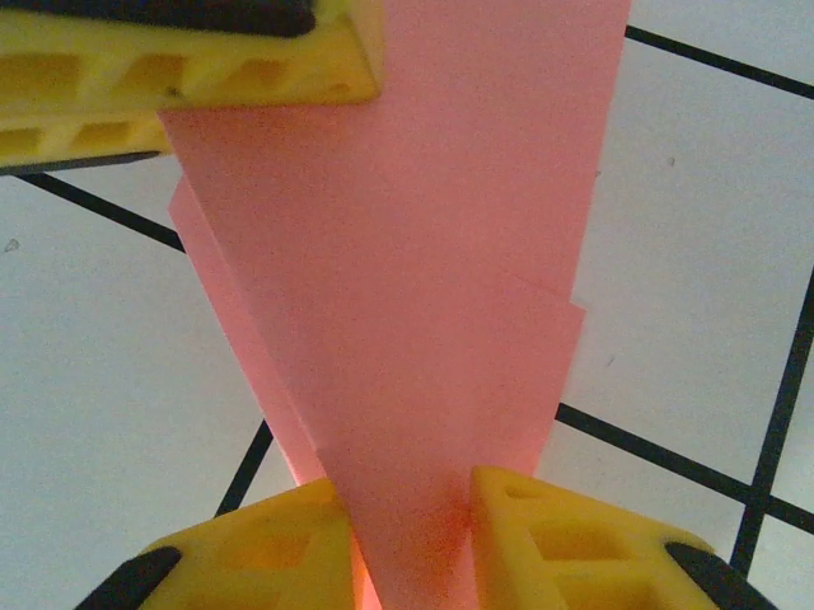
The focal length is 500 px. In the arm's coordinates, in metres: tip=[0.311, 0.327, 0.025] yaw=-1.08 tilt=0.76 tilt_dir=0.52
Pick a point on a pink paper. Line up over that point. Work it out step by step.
Pink paper: at (369, 361)
Where the gripper would land: (417, 495)
Offset right in the image ≈ -0.009 m
Offset up in the image ≈ 0.025 m
Image right, in the arm's axes = (cos(yaw), sin(yaw)) = (cos(-1.08), sin(-1.08)) = (0.471, -0.882)
Image up, in the arm's axes = (-sin(yaw), cos(yaw)) = (0.882, 0.471)
Move = offset right × image right + offset up × image up = -0.009 × (0.471, -0.882) + 0.025 × (0.882, 0.471) = (0.018, 0.020) m
Target = tip + move = (0.311, 0.327) + (0.018, 0.020) = (0.329, 0.347) m
Length of the move = √(0.018² + 0.020²) = 0.027 m
Lined up before the move (within 0.02 m)? 0.027 ≥ 0.02, so no
